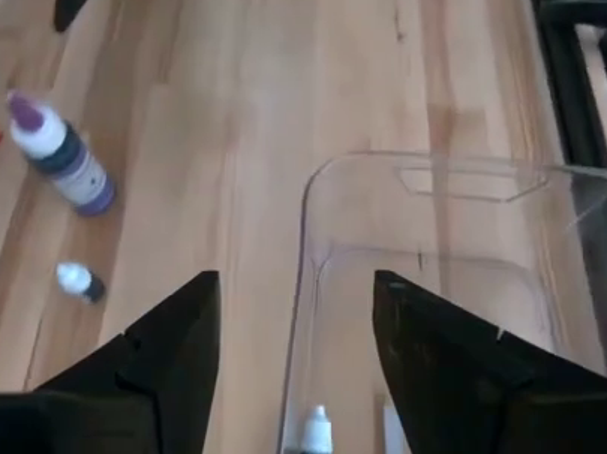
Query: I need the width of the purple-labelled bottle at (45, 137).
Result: about 3.2cm
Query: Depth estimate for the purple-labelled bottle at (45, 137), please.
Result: about 28.0cm
